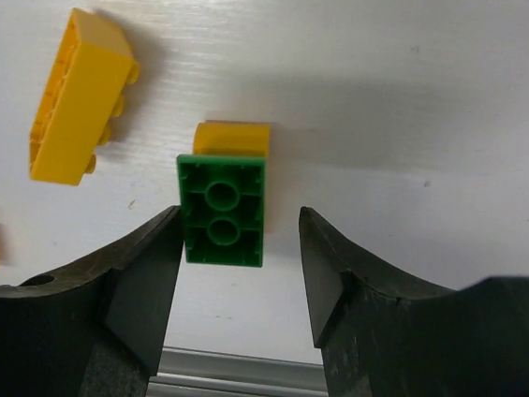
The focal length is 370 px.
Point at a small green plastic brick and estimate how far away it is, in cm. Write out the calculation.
Location: (222, 188)
Edge pixels: (181, 209), (263, 211)
Size in pixels = √((263 - 181)² + (211 - 209)²) = 82 px
Actual size ≈ 3.1 cm
Distance from the camera = focal length × actual size / size in pixels = 370 × 3.1 / 82 = 14.0 cm
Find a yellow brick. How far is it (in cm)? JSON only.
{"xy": [95, 64], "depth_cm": 12.8}
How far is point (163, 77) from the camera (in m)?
0.160
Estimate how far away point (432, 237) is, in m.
0.184
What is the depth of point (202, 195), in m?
0.145
